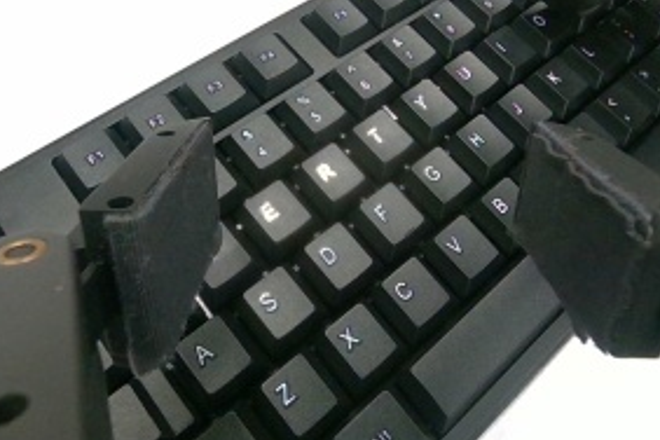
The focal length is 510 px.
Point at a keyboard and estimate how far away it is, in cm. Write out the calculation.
Location: (373, 101)
Opposite edges: (290, 12), (509, 404)
Size in pixels = √((509 - 290)² + (404 - 12)²) = 449 px
Physical size ≈ 13.1 cm
Distance from the camera = focal length × physical size / size in pixels = 510 × 13.1 / 449 = 14.9 cm
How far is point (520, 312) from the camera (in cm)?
12.9
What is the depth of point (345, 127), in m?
0.149
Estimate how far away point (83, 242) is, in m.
0.077
